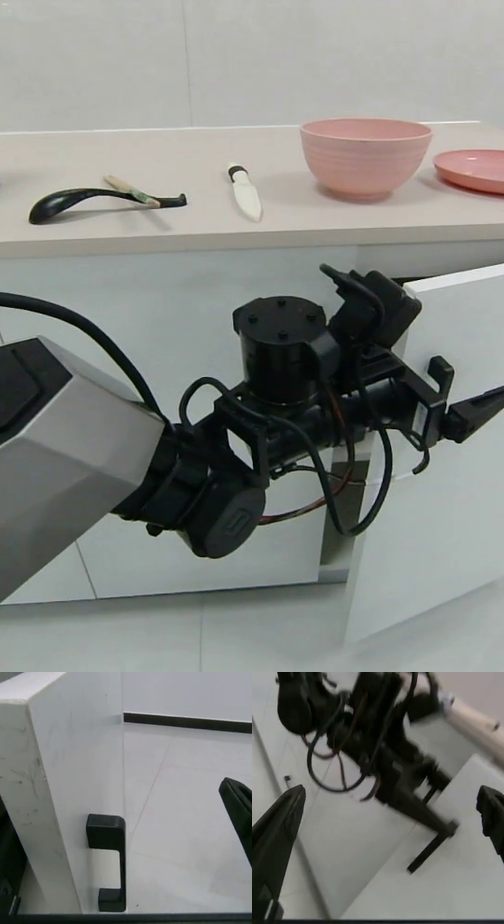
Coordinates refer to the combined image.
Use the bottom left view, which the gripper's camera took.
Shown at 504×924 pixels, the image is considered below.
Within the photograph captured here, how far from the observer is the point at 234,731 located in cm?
154.9

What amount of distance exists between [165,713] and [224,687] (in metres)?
0.379

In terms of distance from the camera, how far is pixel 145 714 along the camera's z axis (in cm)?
158.9

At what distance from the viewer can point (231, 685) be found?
1402mm

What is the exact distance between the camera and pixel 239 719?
5.046 feet

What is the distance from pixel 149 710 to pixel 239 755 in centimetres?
65.4

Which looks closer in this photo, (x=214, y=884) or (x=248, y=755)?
(x=214, y=884)

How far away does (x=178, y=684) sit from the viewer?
145.1 centimetres

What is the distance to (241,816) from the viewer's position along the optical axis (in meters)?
0.109

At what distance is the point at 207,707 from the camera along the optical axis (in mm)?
1513

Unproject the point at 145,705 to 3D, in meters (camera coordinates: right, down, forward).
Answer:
(0.129, -0.624, 1.567)

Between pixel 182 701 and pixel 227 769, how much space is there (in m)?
0.579

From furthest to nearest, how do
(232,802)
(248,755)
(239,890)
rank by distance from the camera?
(248,755)
(239,890)
(232,802)

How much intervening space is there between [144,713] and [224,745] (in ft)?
1.859

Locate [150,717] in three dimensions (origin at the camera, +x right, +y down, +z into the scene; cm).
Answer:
(17.0, -55.7, 159.4)

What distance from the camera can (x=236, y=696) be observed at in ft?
4.740

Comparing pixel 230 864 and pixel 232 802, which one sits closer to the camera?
pixel 232 802
